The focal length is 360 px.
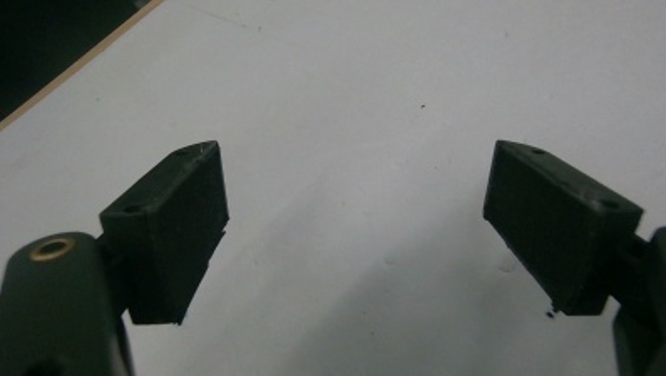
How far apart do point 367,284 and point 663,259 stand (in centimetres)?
7.8

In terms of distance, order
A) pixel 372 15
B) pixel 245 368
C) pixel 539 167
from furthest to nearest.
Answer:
pixel 372 15 → pixel 245 368 → pixel 539 167

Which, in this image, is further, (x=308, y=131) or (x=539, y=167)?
(x=308, y=131)

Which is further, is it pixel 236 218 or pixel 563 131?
pixel 236 218

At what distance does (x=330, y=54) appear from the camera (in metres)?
0.20

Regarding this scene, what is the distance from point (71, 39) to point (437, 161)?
1390 millimetres

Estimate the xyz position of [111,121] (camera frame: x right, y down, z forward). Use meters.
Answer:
(-0.154, -0.047, 0.251)

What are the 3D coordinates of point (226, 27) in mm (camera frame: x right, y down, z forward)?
(-78, -119, 266)

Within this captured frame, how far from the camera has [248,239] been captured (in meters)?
0.15

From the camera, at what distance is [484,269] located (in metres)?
0.11

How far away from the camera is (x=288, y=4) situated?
0.821 feet

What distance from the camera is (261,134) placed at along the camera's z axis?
183 mm

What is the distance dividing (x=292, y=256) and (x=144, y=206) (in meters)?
0.07

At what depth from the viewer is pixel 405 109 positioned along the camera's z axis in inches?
6.18

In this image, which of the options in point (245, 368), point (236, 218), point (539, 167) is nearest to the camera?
point (539, 167)

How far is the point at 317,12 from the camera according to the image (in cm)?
23.0

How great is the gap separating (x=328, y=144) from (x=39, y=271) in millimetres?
116

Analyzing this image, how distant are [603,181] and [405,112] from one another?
0.08m

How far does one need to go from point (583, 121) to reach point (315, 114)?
0.360 ft

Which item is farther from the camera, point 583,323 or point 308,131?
point 308,131

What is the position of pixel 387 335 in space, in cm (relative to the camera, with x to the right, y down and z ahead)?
(1.7, 4.5, 11.0)

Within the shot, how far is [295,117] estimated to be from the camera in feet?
0.59

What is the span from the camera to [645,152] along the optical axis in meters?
0.11
